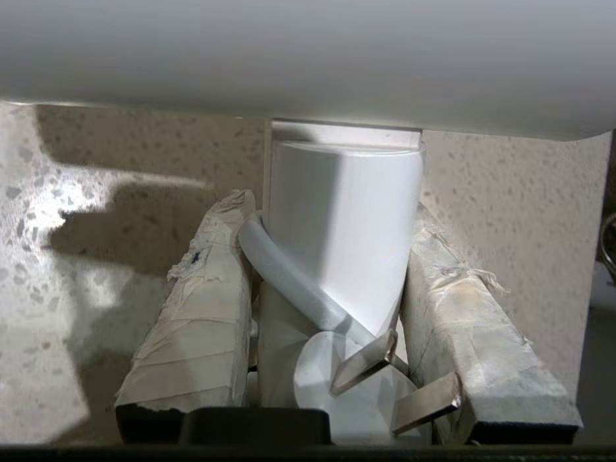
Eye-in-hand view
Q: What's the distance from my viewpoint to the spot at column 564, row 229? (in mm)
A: 272 mm
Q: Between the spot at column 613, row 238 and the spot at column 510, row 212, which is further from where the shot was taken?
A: the spot at column 613, row 238
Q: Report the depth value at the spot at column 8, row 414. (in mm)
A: 153 mm
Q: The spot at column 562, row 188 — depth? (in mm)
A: 271 mm
